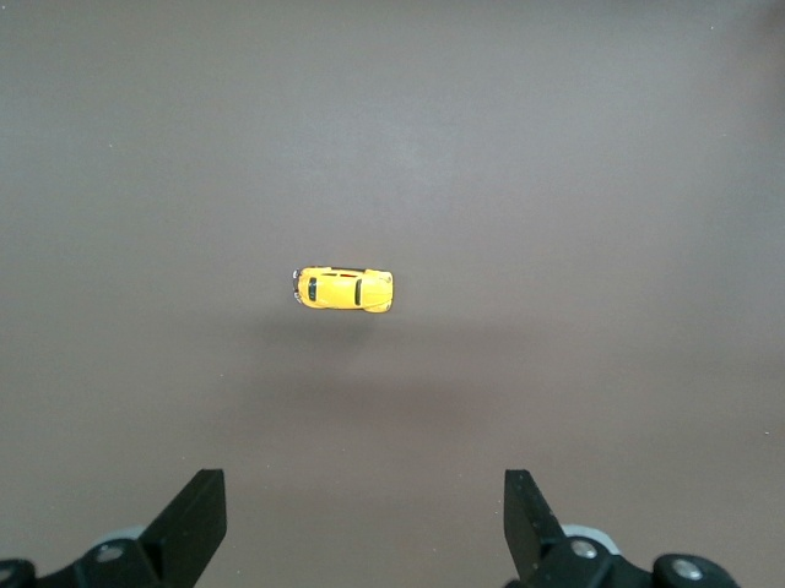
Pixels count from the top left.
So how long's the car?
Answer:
109 millimeters
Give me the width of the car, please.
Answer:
43 millimeters
